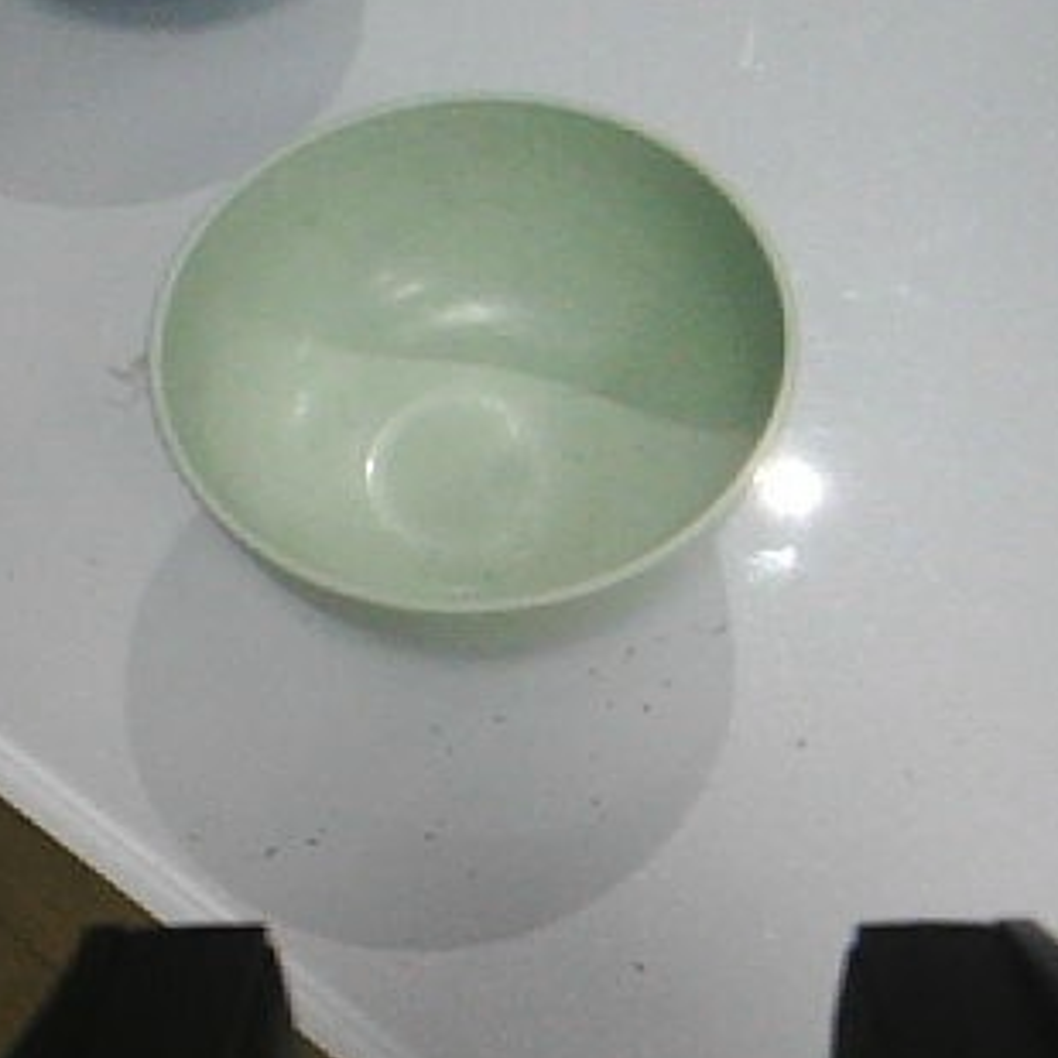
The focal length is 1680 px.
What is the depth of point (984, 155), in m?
0.45
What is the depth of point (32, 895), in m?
1.13
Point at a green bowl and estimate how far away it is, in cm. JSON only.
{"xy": [477, 344], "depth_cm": 40.2}
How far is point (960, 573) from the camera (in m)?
0.39
